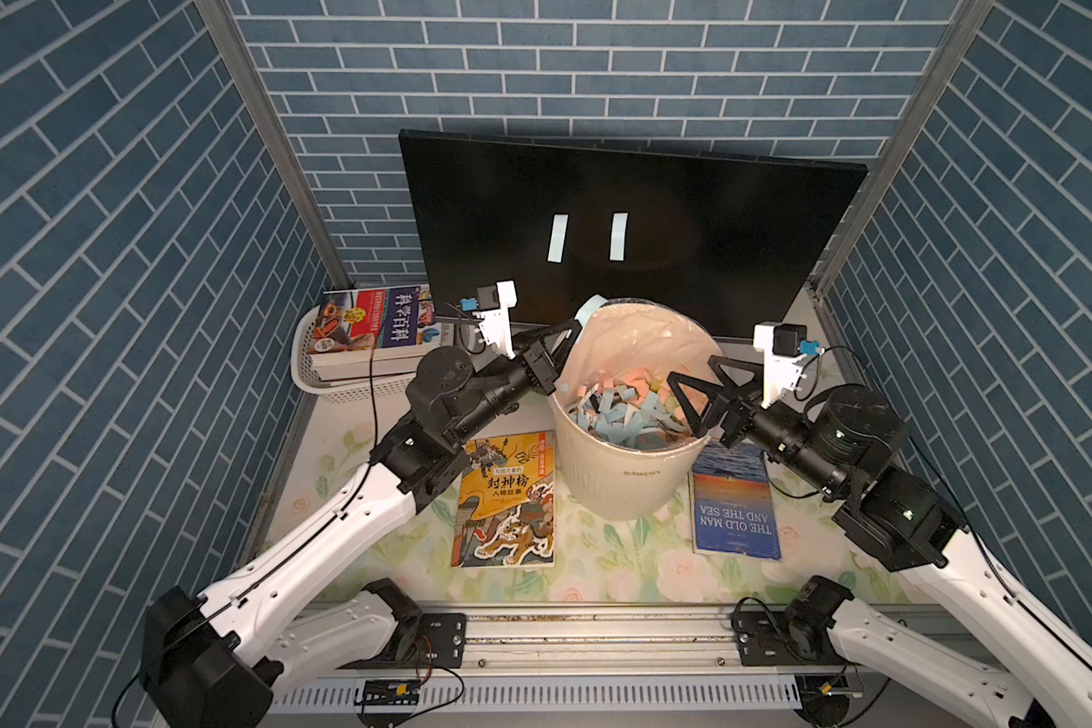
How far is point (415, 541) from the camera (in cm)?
84.6
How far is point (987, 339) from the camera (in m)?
0.784
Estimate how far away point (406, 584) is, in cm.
80.4
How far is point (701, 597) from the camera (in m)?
0.793
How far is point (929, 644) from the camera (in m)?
0.563
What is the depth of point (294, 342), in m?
1.008
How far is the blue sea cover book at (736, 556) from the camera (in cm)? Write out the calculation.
Edges: (692, 552), (781, 561)
True span ≈ 15.1 cm
Apparent span = √((781 − 692)² + (561 − 552)²) = 89 px
Focal length ≈ 500 px
Depth = focal length × true span / apparent span = 500 × 15.1 / 89 = 84.8 cm
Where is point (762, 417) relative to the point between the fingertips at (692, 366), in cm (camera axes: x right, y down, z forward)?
5.7, 4.9, -7.9
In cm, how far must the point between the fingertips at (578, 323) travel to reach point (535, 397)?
11.0
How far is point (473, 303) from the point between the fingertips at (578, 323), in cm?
14.2
